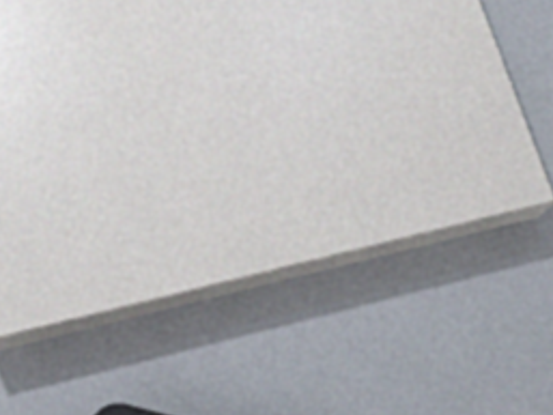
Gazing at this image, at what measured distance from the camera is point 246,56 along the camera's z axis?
0.37 m

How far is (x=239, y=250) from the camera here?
343mm

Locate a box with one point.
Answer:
[218,115]

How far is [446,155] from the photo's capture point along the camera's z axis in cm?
36.3

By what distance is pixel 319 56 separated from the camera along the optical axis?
1.220 feet
